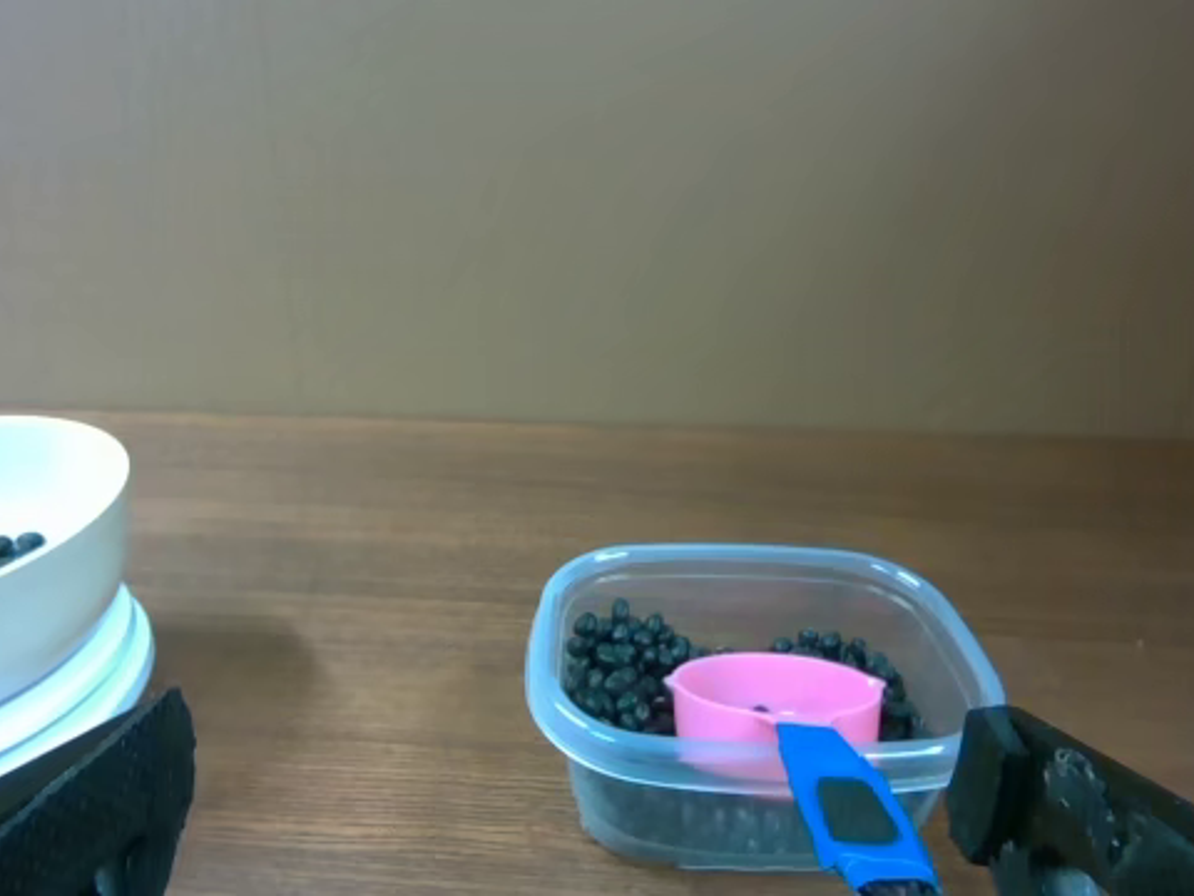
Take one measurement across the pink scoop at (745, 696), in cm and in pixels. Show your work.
Real size ≈ 7.0 cm
Edges: (671, 691), (880, 707)
Size in pixels = sqrt((880 - 671)^2 + (707 - 691)^2) = 210 px
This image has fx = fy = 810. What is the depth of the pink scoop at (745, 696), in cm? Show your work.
Distance from the camera = focal length * real size / size in pixels = 810 * 7.0 / 210 = 27.0 cm
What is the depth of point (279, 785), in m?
0.32
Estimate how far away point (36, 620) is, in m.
0.28
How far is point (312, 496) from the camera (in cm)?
51.9
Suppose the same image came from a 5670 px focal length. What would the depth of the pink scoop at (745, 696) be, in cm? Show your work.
Distance from the camera = focal length * real size / size in pixels = 5670 * 7.0 / 210 = 189.0 cm
